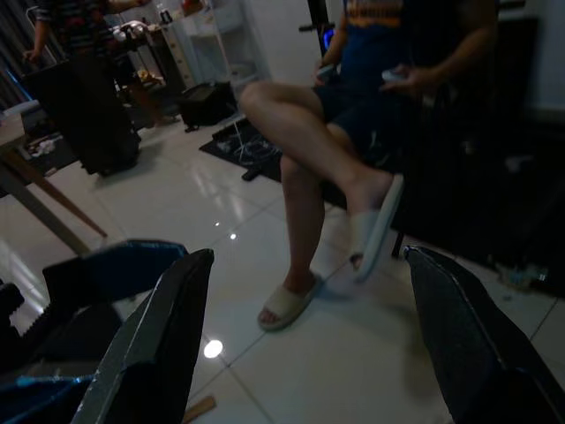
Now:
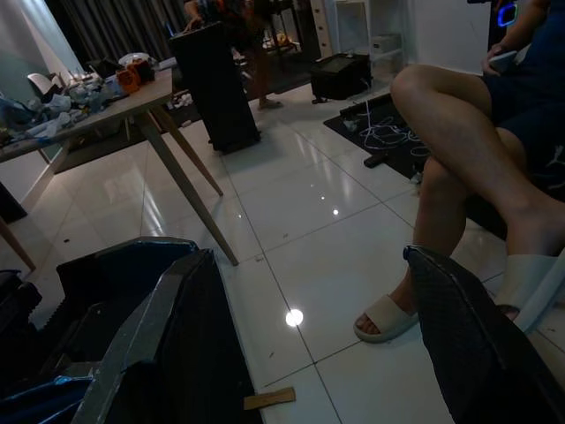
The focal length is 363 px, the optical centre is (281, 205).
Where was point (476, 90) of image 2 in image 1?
[308, 97]
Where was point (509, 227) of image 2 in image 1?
[347, 197]
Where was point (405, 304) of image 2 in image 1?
[297, 288]
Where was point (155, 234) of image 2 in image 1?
[34, 294]
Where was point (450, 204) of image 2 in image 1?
[307, 191]
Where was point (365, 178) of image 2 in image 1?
[246, 191]
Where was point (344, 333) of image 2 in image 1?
[250, 330]
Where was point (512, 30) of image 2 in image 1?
[329, 49]
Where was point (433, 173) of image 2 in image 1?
[288, 167]
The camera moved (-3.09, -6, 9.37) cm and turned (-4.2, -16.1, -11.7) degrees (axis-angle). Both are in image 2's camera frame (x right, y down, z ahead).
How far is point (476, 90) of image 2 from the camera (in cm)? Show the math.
Match in image 1: (308, 97)
Lens distortion: small
Without the rotation = (308, 97) rotated by (4.2, 16.1, 11.7) degrees = (444, 78)
Shift in x = 444 - 476 = -32 px
Pixels from centre = 444 - 281 = 163 px
Depth = (focal length × move right - pixels from centre × move ahead) / shift = (363 × (-3.09) - 163 × 9.37) / (-32) = (-1121.67 - 1527.31) / (-32) = -2648.98 / (-32) = 82.8 cm
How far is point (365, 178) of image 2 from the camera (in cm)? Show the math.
Match in image 1: (246, 191)
Lens distortion: small
Without the rotation = (246, 191) rotated by (4.2, 16.1, 11.7) degrees = (355, 167)
Shift in y = 167 - 178 = -11 px
Pixels from centre = 167 - 205 = -38 px
Depth = (focal length × move down - pixels from centre × move ahead) / shift = (363 × (-6) - (-38) × 9.37) / (-11) = (-2178 - (-356.06)) / (-11) = -1821.94 / (-11) = 165.6 cm
